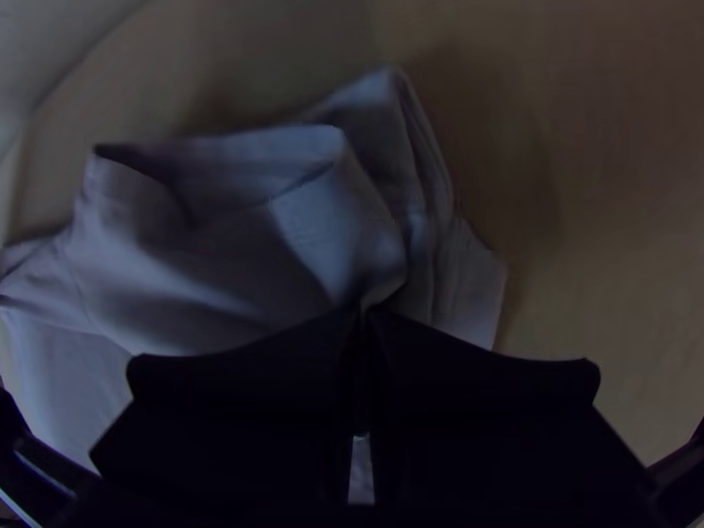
The actual distance between the shirt located at (218, 265) and point (501, 42) is close to 148 mm.
Measured from the camera, the closer of point (265, 67) and point (501, 42) is point (501, 42).
Of point (237, 94) and point (433, 37), the one sitting further away is point (237, 94).
The estimated depth of the shirt located at (218, 265) from the camera is 124 mm.
As far as I can tell, point (614, 160) is 99 mm from the camera.
